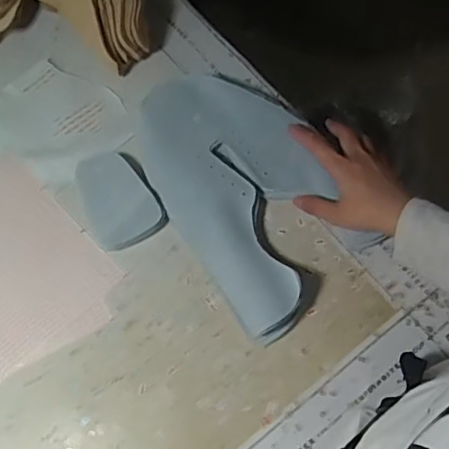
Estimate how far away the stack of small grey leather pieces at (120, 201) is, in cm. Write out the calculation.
Endpoints: (93, 155), (137, 244)
True span ≈ 10.1 cm
Apparent span = √((137 - 93)² + (244 - 155)²) = 99 px
Focal length ≈ 580 px
Distance from the camera = focal length · true span / apparent span = 580 · 10.1 / 99 = 59.2 cm
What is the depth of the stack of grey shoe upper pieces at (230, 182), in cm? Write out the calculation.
Endpoints: (159, 84), (290, 325)
True span ≈ 28.2 cm
Apparent span = √((290 - 159)² + (325 - 84)²) = 274 px
Distance from the camera = focal length · true span / apparent span = 580 · 28.2 / 274 = 59.7 cm
